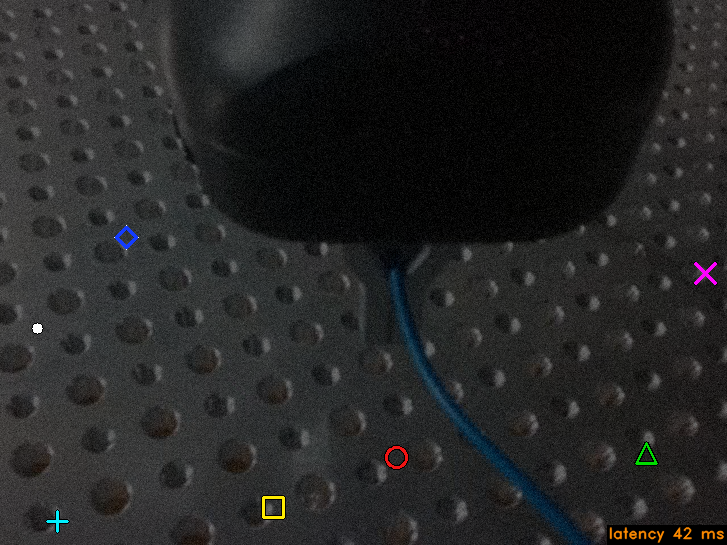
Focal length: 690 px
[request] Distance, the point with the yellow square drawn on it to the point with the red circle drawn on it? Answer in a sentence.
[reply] The actual distance between the point with the yellow square drawn on it and the point with the red circle drawn on it is close to 3.2 centimeters.
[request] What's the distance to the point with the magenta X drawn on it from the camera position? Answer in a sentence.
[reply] In camera coordinates, the point with the magenta X drawn on it has a depth of 22.6 centimeters.
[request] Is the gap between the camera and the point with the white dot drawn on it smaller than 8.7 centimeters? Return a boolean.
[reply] False
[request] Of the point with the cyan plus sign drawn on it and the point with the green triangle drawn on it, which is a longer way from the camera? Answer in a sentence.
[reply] Of the point with the cyan plus sign drawn on it and the point with the green triangle drawn on it, the camera is farther from the point with the green triangle drawn on it.
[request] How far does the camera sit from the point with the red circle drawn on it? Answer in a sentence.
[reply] From where the picture was taken, the point with the red circle drawn on it is about 16.6 centimeters away.
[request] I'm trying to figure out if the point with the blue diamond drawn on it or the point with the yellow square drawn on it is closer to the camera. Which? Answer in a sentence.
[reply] Between the point with the blue diamond drawn on it and the point with the yellow square drawn on it, the one more in the foreground is the point with the yellow square drawn on it.
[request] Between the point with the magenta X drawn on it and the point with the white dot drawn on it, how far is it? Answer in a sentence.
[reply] The distance from the point with the white dot drawn on it to the point with the magenta X drawn on it is 20.0 centimeters.
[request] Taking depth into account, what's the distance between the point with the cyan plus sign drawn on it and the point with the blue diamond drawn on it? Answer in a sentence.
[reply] From the point with the cyan plus sign drawn on it to the point with the blue diamond drawn on it it is 8.3 centimeters.
